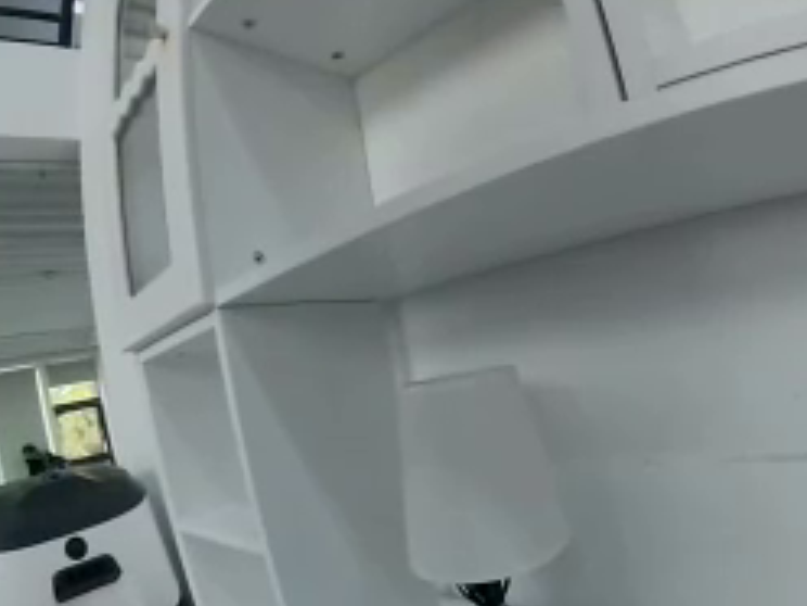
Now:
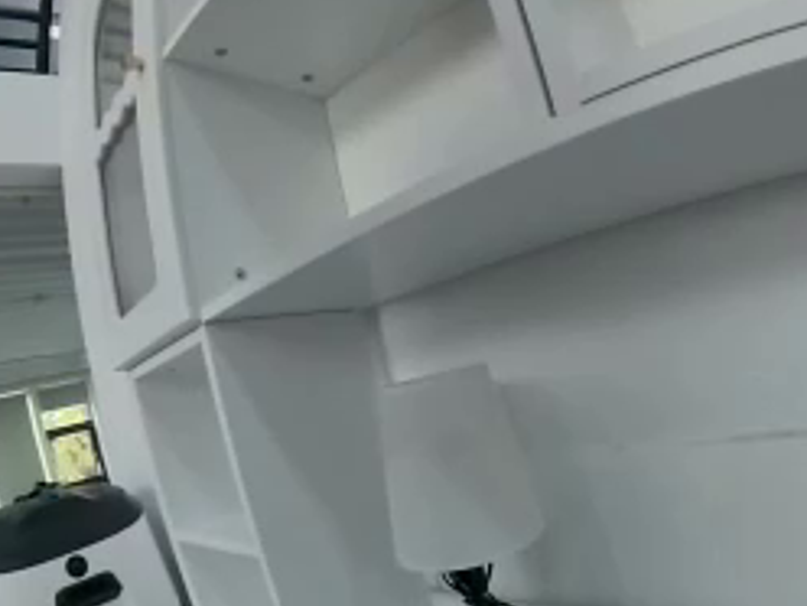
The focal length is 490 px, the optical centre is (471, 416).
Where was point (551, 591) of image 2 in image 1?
[568, 604]
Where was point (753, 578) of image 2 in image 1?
[776, 601]
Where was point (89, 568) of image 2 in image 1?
[88, 550]
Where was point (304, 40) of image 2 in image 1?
[336, 17]
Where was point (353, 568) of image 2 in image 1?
[360, 569]
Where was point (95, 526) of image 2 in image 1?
[97, 507]
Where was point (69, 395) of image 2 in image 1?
[78, 372]
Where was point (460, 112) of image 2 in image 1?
[496, 100]
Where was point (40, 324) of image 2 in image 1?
[52, 298]
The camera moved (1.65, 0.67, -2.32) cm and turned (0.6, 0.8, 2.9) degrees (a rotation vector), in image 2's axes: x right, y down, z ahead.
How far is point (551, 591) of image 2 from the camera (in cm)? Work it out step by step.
Match in image 1: (568, 604)
Lens distortion: too large to triangulate
Depth ≈ 59.0 cm
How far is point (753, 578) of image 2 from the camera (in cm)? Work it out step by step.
Match in image 1: (776, 601)
Lens distortion: too large to triangulate
Depth ≈ 44.5 cm
